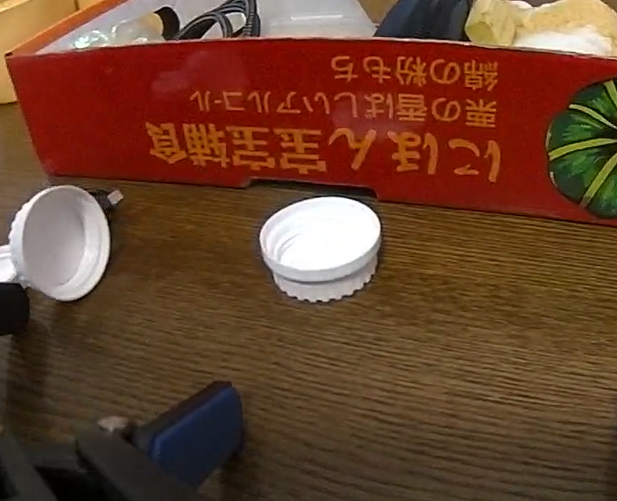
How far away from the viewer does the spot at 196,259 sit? Close to 225 millimeters.
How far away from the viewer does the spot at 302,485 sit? Close to 144 millimeters.
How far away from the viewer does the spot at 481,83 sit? Close to 187 millimeters.
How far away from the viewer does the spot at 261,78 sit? Close to 216 millimeters.
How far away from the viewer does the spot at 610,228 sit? Close to 205 millimeters.
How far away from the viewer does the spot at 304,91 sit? Close to 214 millimeters.
